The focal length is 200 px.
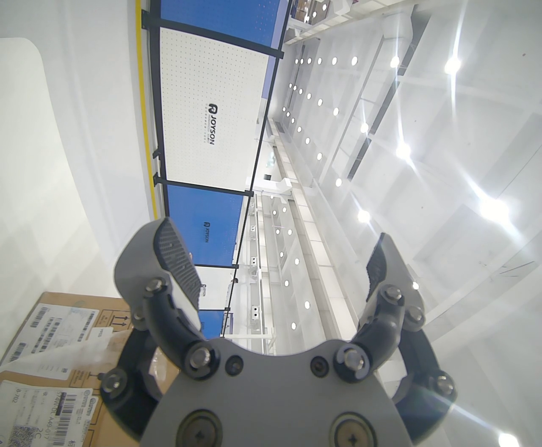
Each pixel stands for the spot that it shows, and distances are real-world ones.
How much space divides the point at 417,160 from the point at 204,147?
4311 mm

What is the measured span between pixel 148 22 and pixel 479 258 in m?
5.442

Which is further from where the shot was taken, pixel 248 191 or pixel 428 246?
pixel 428 246

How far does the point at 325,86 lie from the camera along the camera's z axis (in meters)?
7.034

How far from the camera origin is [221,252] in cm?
314.6

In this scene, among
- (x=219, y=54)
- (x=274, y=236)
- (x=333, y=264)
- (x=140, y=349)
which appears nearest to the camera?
(x=140, y=349)

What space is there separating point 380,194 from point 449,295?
2563mm

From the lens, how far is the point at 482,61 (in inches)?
118.93

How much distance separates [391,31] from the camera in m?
4.662

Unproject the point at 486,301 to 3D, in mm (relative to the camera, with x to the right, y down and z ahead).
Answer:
(3741, 1410, 3333)

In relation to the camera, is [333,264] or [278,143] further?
[278,143]

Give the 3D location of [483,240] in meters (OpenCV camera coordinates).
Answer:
(3.493, 0.305, 3.219)

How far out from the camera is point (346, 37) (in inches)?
245.77

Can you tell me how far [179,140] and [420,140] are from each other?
4.604m

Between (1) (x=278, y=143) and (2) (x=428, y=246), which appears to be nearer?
(2) (x=428, y=246)

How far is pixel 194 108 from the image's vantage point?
1967 mm

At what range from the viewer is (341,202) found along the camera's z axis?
20.210 ft

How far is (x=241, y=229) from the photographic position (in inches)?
117.30

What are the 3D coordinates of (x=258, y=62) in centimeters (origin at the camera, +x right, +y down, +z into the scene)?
(-17.1, -147.7, 180.3)

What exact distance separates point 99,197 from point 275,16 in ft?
6.550

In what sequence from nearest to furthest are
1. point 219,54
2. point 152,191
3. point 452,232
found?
point 219,54 → point 152,191 → point 452,232

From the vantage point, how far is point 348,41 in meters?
6.164

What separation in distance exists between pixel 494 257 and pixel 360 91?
16.705ft
